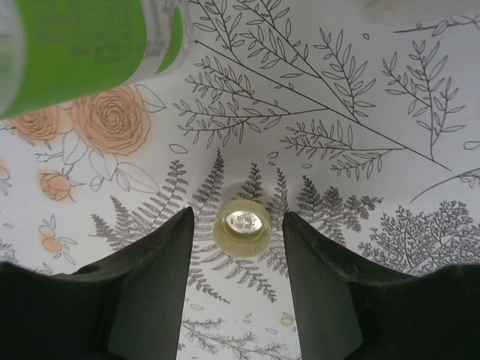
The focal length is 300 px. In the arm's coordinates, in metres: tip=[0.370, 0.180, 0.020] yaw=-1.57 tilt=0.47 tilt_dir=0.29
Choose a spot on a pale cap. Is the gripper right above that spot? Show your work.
Pale cap: at (241, 225)
Going straight down, the gripper lands at: (239, 212)
Error right in the picture: about 0.001 m
Error up in the picture: about -0.008 m
Picture right, in the arm's axes = (cos(yaw), sin(yaw)) = (cos(-1.57), sin(-1.57)) = (0.001, -1.000)
Picture up, in the arm's axes = (-sin(yaw), cos(yaw)) = (1.000, 0.001)
Move = error right * picture right + error up * picture up = 0.001 * (0.001, -1.000) + (-0.008) * (1.000, 0.001) = (-0.008, -0.001) m
Target = tip + move = (0.370, 0.180) + (-0.008, -0.001) = (0.362, 0.179) m
Length of the move = sqrt((-0.008)^2 + (-0.001)^2) = 0.008 m
Lined up (within 0.02 m)? 0.008 < 0.02, so yes
